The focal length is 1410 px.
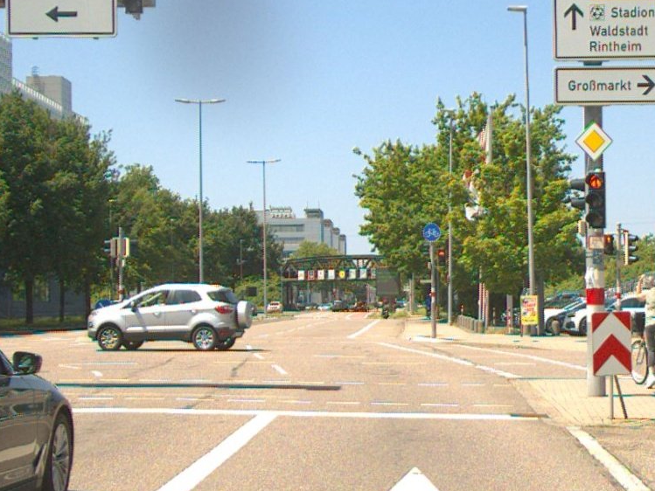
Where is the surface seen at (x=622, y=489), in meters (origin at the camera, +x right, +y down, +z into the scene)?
(2.37, 1.87, 11.16)

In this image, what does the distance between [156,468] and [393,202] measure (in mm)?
66522

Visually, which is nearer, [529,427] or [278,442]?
[278,442]

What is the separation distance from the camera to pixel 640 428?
53.0ft

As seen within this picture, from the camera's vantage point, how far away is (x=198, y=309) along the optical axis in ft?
119

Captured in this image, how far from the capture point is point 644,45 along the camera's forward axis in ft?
68.5

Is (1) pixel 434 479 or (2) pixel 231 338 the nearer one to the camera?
(1) pixel 434 479

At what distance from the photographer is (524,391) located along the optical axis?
71.7ft

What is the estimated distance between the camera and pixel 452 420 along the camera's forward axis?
17.2 m

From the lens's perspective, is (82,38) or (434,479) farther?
(82,38)

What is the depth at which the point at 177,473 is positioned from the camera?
39.7ft

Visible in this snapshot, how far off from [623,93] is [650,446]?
7.85 m

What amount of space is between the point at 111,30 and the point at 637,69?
7.92 m

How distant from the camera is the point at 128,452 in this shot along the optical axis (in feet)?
45.2

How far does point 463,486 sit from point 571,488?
2.89 feet

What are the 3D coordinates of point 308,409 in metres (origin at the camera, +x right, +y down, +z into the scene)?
(-0.25, 2.04, 18.51)

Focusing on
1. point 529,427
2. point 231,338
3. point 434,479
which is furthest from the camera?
point 231,338

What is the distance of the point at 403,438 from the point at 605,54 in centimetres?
830

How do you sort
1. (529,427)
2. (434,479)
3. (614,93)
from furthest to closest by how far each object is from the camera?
(614,93) → (529,427) → (434,479)

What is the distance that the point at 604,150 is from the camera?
68.6 ft

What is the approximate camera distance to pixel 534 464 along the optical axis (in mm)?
12937

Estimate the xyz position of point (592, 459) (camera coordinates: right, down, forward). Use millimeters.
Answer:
(2500, 1940, 13152)

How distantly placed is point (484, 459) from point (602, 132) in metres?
8.88
